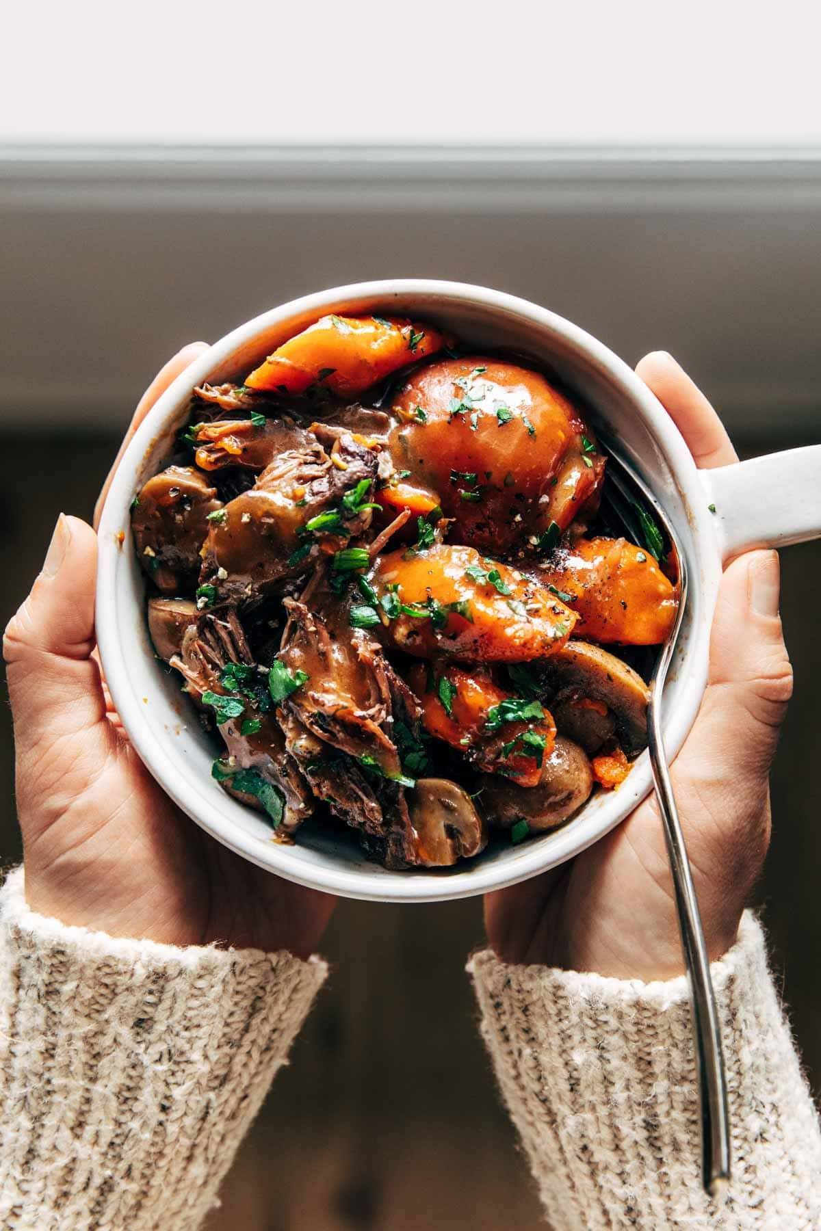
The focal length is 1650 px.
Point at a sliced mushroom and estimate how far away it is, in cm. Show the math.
Position in the image: (596, 686)
Endpoints: (551, 655), (646, 743)
Size in pixels = sqrt((646 - 551)**2 + (743 - 655)**2) = 129 px
True size ~ 2.9 cm
Depth = focal length * true size / size in pixels = 1650 * 2.9 / 129 = 37.1 cm
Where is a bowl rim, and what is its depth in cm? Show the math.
Position in the image: (377, 874)
Endpoints: (234, 849), (579, 327)
Size in pixels = sqrt((579 - 234)**2 + (849 - 327)**2) = 626 px
True size ~ 13.7 cm
Depth = focal length * true size / size in pixels = 1650 * 13.7 / 626 = 36.1 cm
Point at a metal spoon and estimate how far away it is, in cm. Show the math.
Position in the image: (680, 858)
Endpoints: (600, 433), (716, 1190)
Size in pixels = sqrt((716 - 600)**2 + (1190 - 433)**2) = 766 px
True size ~ 15.8 cm
Depth = focal length * true size / size in pixels = 1650 * 15.8 / 766 = 34.0 cm
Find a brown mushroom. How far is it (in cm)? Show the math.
Position in the image: (174, 526)
Endpoints: (165, 593), (181, 466)
Size in pixels = sqrt((181 - 165)**2 + (593 - 466)**2) = 128 px
True size ~ 2.8 cm
Depth = focal length * true size / size in pixels = 1650 * 2.8 / 128 = 36.1 cm
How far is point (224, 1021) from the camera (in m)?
0.41
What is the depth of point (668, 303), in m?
0.50
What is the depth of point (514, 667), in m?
0.36
